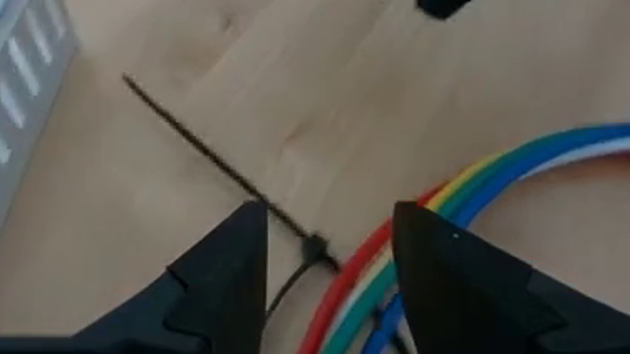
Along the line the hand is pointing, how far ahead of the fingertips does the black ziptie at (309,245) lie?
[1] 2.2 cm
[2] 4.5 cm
2
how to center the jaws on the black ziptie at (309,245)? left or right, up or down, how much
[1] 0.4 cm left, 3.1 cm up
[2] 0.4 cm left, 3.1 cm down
2
